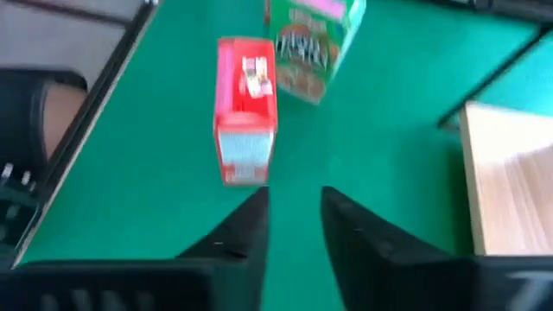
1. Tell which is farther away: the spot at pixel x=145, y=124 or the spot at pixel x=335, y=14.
The spot at pixel x=145, y=124
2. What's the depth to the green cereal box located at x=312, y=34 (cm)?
Around 25.0 cm
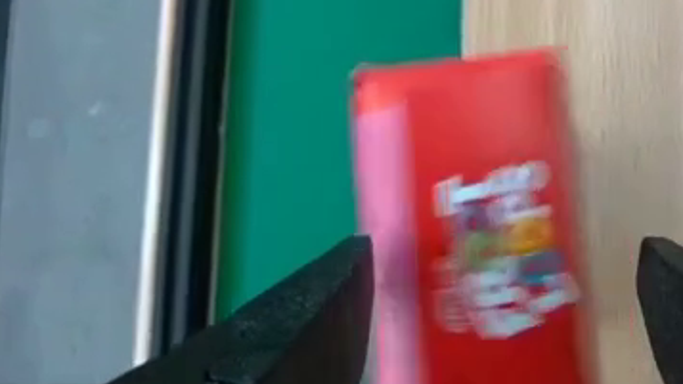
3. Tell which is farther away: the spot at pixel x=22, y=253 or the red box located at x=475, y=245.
The spot at pixel x=22, y=253
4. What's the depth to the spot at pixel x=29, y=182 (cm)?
Around 148.7 cm
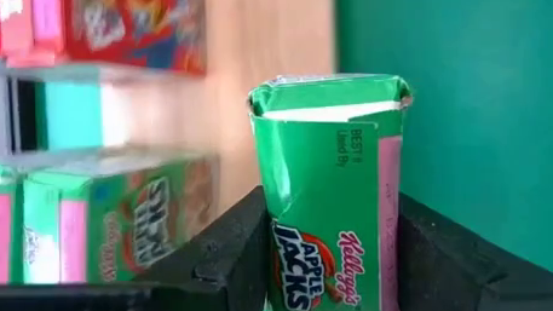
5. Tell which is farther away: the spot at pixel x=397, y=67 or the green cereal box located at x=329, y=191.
The spot at pixel x=397, y=67
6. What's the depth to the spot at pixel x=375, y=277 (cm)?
Around 8.3 cm
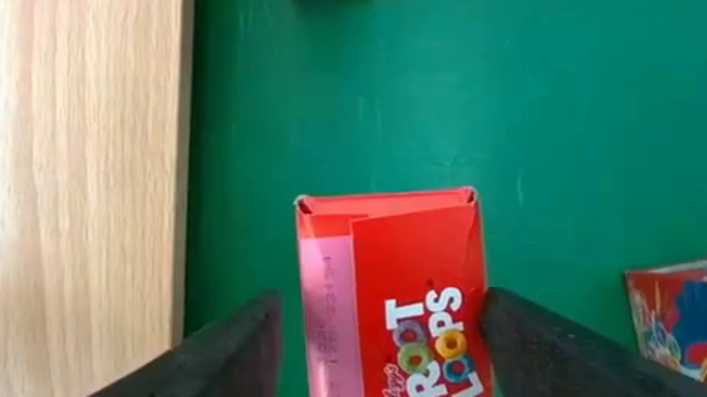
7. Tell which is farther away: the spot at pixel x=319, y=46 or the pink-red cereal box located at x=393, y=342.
The spot at pixel x=319, y=46
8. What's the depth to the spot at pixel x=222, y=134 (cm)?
Around 22.5 cm
